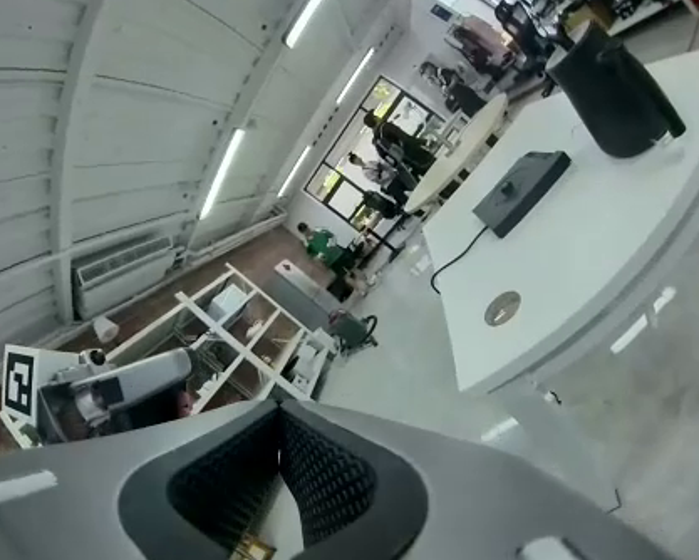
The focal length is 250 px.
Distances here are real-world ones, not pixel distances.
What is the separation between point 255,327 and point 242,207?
270.6cm

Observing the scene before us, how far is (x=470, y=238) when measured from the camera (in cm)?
59.2

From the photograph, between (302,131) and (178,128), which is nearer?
(178,128)

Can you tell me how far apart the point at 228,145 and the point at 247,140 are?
3.318ft

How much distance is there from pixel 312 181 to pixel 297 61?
2.839 m

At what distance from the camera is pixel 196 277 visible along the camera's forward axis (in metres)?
3.499

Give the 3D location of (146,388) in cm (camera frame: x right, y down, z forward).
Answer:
(-14.5, 8.4, 14.1)

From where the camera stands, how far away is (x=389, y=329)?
2.743m

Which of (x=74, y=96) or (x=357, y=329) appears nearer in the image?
(x=74, y=96)

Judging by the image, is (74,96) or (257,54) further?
(257,54)

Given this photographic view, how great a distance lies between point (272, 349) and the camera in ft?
11.652

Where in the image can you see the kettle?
(614, 88)

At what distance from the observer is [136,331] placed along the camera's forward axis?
2275 mm

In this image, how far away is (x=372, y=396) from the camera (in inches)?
80.21

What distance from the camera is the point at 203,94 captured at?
1.824m

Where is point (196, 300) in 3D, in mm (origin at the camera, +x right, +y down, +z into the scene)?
(-1742, 257, 2574)

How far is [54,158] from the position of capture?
2.760 ft

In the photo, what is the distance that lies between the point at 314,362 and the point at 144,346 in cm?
212.9
